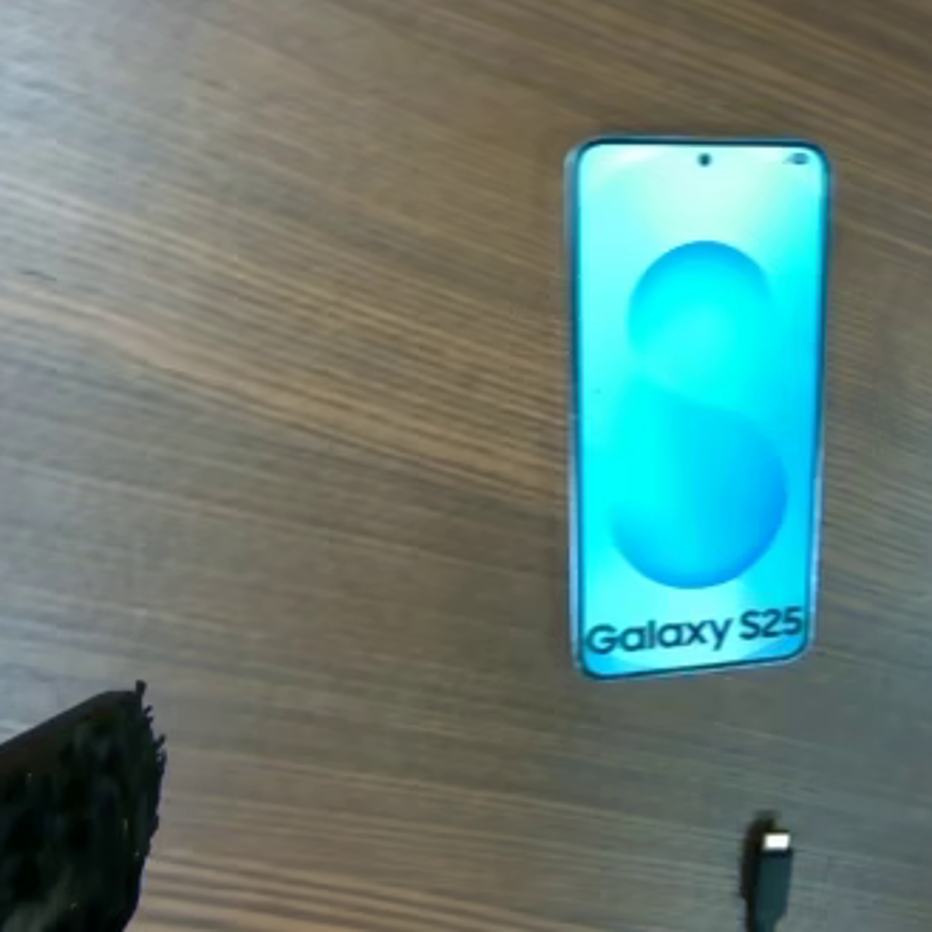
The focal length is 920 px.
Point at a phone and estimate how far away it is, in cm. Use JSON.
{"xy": [698, 211], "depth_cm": 23.6}
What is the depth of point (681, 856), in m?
0.28
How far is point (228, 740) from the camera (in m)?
0.24
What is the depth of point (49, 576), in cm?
22.4
